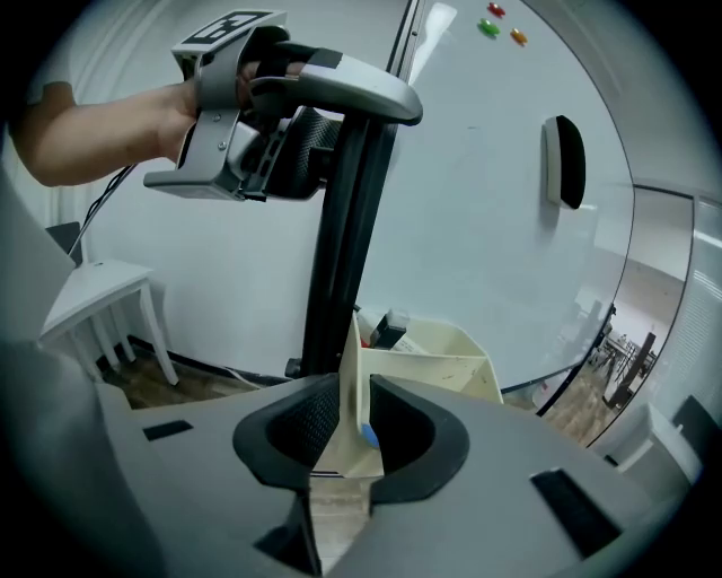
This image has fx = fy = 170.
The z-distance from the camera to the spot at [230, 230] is 57.9 cm.
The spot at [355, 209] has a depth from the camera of 10.9 cm.
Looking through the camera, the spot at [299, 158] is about 10.4 cm away.
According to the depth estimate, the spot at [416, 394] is 7.9 cm from the camera.
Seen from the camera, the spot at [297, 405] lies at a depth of 6.8 cm.
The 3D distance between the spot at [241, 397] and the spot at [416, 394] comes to 8.9 cm.
